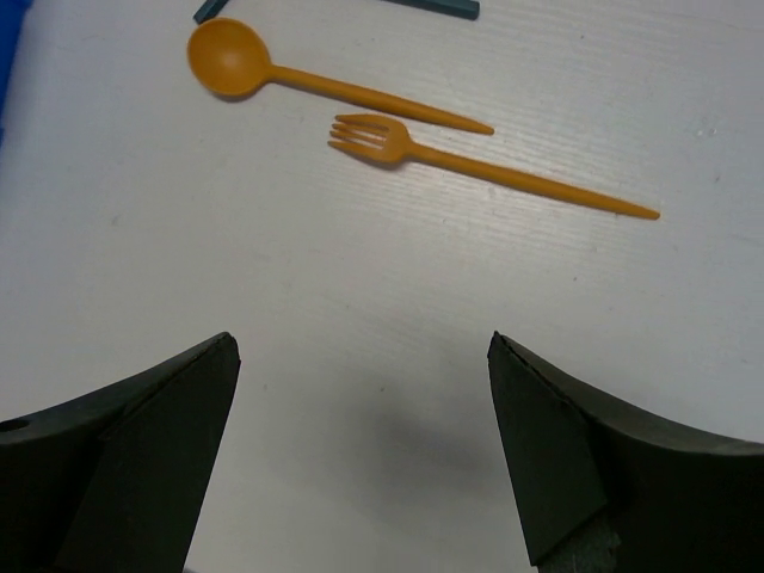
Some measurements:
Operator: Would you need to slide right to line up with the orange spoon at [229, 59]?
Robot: No.
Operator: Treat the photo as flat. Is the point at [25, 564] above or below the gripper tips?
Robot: Below.
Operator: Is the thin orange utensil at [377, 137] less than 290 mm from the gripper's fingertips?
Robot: Yes.
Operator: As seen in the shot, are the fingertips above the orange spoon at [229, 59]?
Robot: No.
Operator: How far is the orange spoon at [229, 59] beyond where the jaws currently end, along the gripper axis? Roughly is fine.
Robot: 190 mm.
